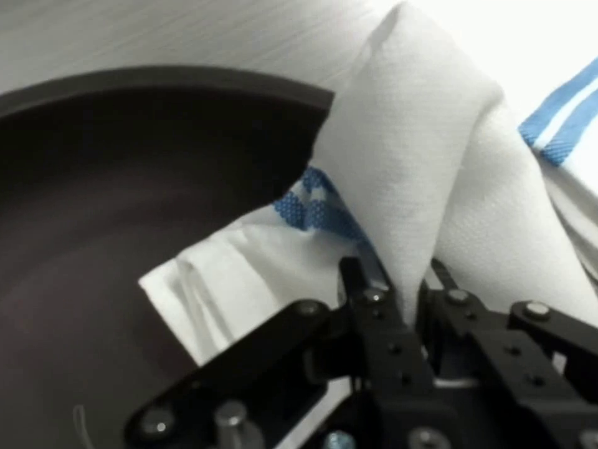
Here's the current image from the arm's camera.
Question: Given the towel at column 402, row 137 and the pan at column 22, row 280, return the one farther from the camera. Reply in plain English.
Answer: Looks like the pan.

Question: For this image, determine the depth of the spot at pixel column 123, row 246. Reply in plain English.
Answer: The camera is 0.194 m from the spot at pixel column 123, row 246.

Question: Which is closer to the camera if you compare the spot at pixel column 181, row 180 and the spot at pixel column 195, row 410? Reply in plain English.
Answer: Looks like the spot at pixel column 195, row 410.

